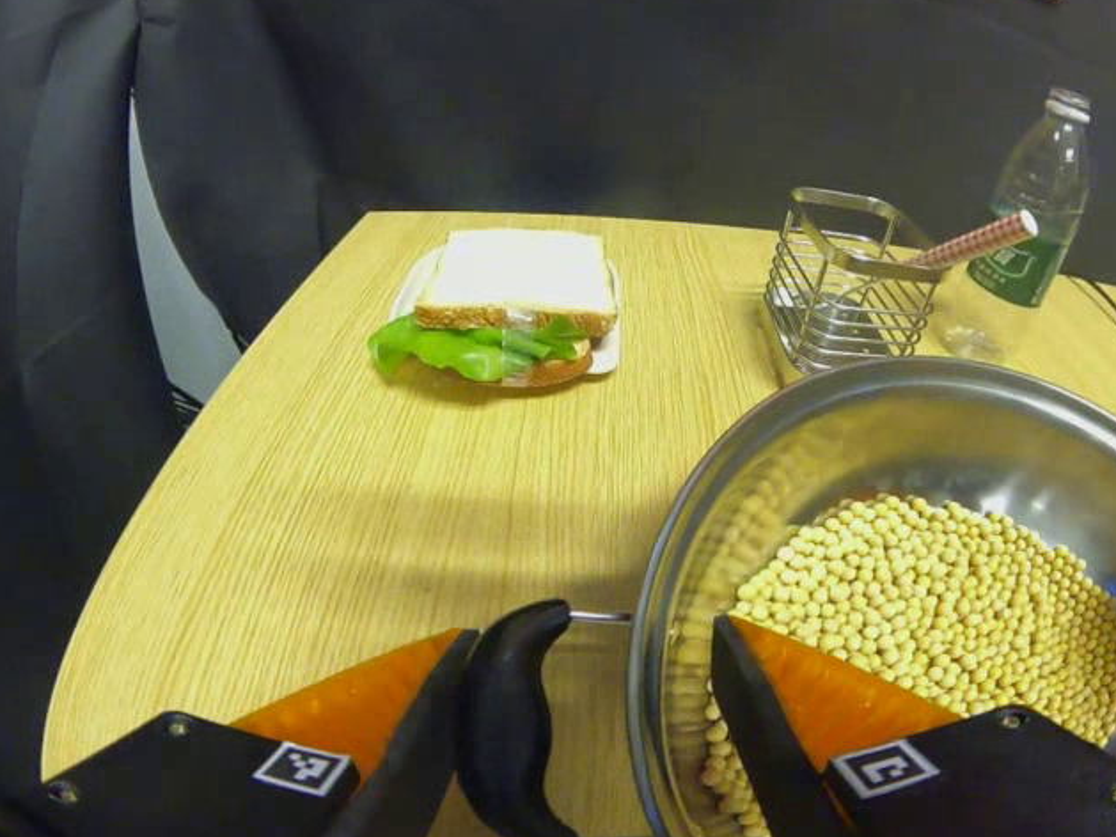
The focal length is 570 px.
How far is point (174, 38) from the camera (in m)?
0.382
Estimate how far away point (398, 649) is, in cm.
12.3
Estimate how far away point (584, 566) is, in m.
0.215
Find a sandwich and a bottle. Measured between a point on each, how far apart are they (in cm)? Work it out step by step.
Sandwich: at (511, 316), depth ≈ 27.8 cm
Bottle: at (1001, 284), depth ≈ 30.7 cm
Difference across the image ≈ 32.1 cm
Depth difference = 30.7 - 27.8 = 2.9 cm
Straight-line distance = sqrt(difference across the image^2 + depth difference^2) = sqrt(32.1^2 + 2.9^2) = 32.2 cm
